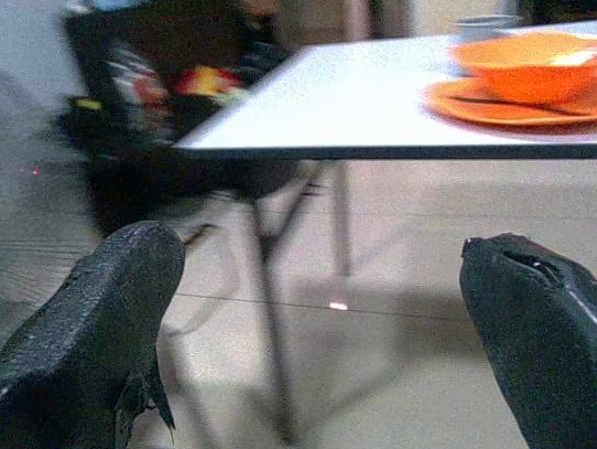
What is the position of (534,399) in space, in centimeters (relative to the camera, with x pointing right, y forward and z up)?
(4.0, 7.7, -2.9)

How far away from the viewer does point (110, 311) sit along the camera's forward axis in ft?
0.221

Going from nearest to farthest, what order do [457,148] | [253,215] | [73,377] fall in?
[73,377], [457,148], [253,215]

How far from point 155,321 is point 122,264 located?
0.016 metres

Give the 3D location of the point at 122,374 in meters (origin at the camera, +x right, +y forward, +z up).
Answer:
(-0.028, 0.071, -0.024)

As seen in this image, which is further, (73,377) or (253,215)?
(253,215)

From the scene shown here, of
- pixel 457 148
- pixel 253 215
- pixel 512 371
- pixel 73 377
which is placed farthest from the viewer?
pixel 253 215

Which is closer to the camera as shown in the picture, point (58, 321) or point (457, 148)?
point (58, 321)

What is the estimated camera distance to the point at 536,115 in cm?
50.4

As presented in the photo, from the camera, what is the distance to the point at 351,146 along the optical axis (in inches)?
20.27

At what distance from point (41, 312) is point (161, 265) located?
27 mm

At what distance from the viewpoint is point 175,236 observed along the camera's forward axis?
10.1cm

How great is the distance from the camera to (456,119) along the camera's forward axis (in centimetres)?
54.5

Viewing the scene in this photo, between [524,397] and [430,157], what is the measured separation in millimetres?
446

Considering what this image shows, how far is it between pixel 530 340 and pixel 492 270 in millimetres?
15

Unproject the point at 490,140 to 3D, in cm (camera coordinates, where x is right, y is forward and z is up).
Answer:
(20.5, 48.1, 8.9)

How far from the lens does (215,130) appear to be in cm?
64.0

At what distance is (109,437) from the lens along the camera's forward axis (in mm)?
69

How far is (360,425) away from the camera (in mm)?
935

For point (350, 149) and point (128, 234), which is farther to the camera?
point (350, 149)

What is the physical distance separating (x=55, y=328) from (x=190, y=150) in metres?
0.530

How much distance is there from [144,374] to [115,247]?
23 millimetres

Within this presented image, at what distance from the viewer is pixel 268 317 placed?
775mm
